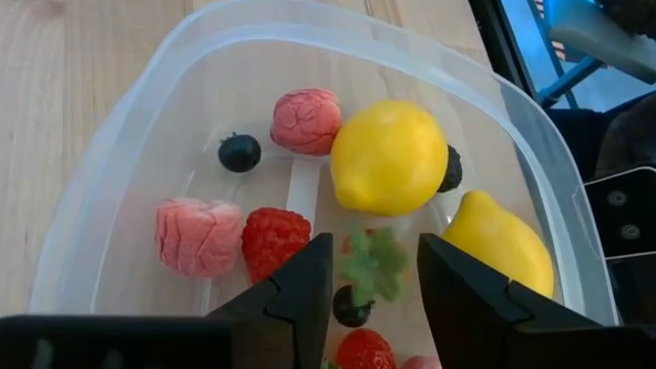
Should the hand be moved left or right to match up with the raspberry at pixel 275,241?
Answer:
The answer is left.
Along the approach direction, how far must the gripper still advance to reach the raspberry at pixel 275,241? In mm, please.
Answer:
Approx. 12 mm.
